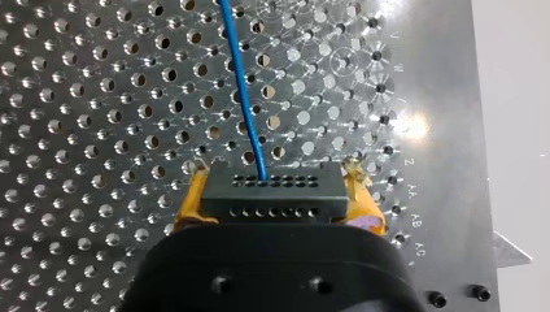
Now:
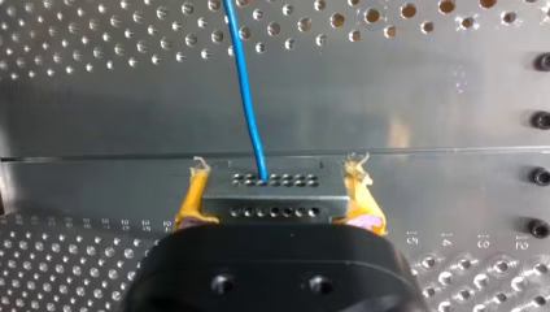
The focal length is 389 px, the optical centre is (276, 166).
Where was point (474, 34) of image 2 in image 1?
out of view
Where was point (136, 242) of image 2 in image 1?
out of view
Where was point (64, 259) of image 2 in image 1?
out of view
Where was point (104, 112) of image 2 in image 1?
out of view
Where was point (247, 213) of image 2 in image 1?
moved
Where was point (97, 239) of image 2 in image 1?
out of view
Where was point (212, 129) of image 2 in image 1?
out of view
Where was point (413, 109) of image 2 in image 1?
out of view
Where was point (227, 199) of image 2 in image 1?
moved
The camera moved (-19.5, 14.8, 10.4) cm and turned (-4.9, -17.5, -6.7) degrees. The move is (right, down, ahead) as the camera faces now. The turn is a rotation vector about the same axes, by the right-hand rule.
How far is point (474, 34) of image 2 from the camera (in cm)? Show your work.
In image 1: out of view, so can't triangulate
Estimated depth ≈ 22.1 cm
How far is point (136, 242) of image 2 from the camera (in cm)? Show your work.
In image 1: out of view, so can't triangulate
Estimated depth ≈ 31.9 cm
